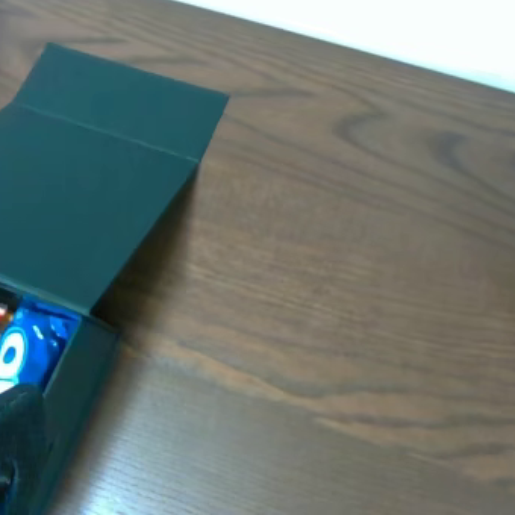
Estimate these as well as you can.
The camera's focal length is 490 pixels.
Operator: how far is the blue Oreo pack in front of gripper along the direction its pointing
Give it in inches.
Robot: The axial distance from the jaws to the blue Oreo pack is 8.1 in.
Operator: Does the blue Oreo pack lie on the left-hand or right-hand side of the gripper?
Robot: The lateral correction needed for the blue Oreo pack is to the left.
